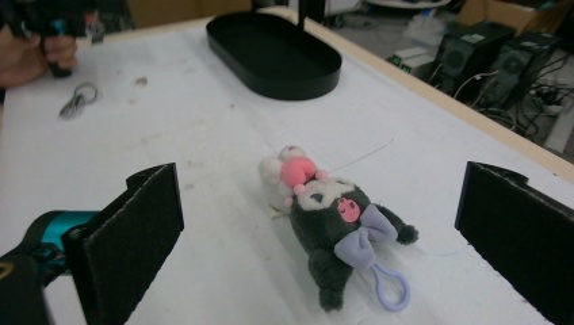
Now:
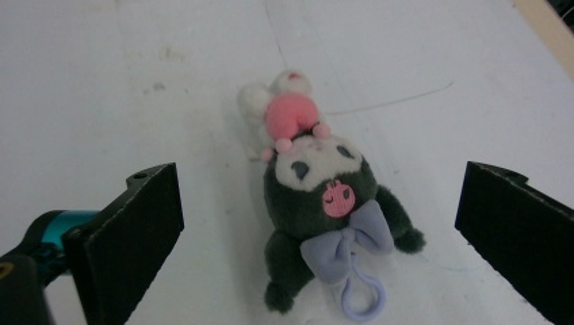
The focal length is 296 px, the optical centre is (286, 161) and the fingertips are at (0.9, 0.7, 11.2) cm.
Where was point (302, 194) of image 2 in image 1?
[324, 210]
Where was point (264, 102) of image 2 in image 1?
[278, 165]
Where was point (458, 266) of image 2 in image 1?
[450, 251]
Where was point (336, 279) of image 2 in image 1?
[367, 261]
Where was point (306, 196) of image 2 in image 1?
[327, 210]
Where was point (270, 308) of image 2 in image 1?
[326, 309]
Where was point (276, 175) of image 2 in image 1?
[302, 206]
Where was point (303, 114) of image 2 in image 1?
[307, 166]
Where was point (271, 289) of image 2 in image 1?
[323, 292]
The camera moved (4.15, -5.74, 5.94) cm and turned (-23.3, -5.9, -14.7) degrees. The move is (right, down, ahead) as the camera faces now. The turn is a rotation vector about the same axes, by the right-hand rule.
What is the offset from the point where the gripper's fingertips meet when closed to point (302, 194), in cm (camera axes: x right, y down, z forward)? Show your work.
Same point in image 1: (324, 210)
Lens distortion: small
Without the rotation = (324, 210) rotated by (23.3, 5.9, 14.7) degrees = (358, 101)
Disparity in y = 101 − 194 = -93 px
Pixels from centre = 101 − 161 = -60 px
Depth = (focal length × move down − pixels from centre × move ahead) ÷ disparity = (296 × (-5.74) − (-60) × 5.94) ÷ (-93) = (-1699.04 − (-356.4)) ÷ (-93) = -1342.64 ÷ (-93) = 14.4 cm
Right of the camera = (x − centre x) × depth ÷ focal length = (302 − 286) × 14.4 ÷ 296 = 0.8 cm
Down from the camera = (y − centre y) × depth ÷ focal length = (194 − 161) × 14.4 ÷ 296 = 1.6 cm
Offset = (right, down, depth) − fingertips = (0.8, 1.6, 14.4) − (0.9, 0.7, 11.2) = (-0.1, 0.9, 3.2) cm
Between the fingers? no
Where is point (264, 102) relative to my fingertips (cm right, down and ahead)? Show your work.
Same point in image 1: (278, 165)
Lens distortion: small
Without the rotation = (278, 165) rotated by (23.3, 5.9, 14.7) degrees = (325, 41)
Disparity in x = 325 − 264 = 61 px
Pixels from centre = 325 − 286 = 39 px
Depth = (focal length × move right − pixels from centre × move ahead) ÷ disparity = (296 × 4.15 − 39 × 5.94) ÷ 61 = (1228.4 − 231.66) ÷ 61 = 996.74 ÷ 61 = 16.3 cm
Right of the camera = (x − centre x) × depth ÷ focal length = (264 − 286) × 16.3 ÷ 296 = -1.2 cm
Down from the camera = (y − centre y) × depth ÷ focal length = (102 − 161) × 16.3 ÷ 296 = -3.2 cm
Offset = (right, down, depth) − fingertips = (-1.2, -3.2, 16.3) − (0.9, 0.7, 11.2) = (-2.1, -3.9, 5.1) cm
Between the fingers? no
